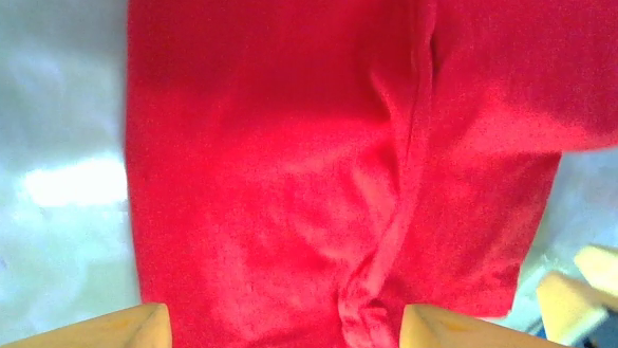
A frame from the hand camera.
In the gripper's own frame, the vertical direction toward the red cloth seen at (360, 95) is up.
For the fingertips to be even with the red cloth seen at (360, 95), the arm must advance 7.9 cm.
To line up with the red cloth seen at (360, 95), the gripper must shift right.
